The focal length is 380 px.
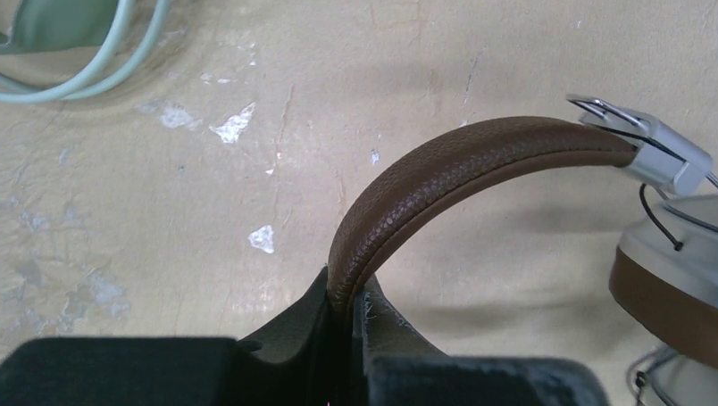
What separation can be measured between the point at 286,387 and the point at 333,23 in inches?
8.59

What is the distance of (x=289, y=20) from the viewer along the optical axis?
0.741ft

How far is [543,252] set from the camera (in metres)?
0.228

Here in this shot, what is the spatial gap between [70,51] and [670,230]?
32.4 cm

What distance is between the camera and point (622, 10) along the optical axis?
21.2cm

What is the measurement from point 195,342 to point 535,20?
245 mm

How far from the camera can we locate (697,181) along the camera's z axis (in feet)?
0.351

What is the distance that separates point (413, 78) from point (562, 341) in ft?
0.608

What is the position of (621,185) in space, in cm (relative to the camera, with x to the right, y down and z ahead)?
(15.6, -1.1, 22.1)

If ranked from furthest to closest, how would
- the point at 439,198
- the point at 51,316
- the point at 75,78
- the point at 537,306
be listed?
the point at 51,316 > the point at 537,306 > the point at 75,78 > the point at 439,198

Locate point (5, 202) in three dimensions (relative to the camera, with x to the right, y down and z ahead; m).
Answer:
(-0.223, 0.000, 0.248)

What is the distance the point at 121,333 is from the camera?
25.2cm

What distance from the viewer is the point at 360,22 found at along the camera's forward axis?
0.732 ft

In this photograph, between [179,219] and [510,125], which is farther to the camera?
[179,219]

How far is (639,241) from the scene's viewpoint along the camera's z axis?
0.500ft

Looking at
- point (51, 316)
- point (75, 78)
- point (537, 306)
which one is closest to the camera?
point (75, 78)

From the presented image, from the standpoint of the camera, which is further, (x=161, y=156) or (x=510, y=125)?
(x=161, y=156)

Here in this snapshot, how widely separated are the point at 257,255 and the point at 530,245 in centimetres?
16.8

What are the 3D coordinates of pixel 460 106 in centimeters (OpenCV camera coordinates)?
(6.0, -5.6, 22.4)

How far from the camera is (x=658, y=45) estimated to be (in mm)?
213

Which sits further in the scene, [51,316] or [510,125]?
[51,316]

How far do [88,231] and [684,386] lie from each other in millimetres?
331

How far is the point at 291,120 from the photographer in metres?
0.231
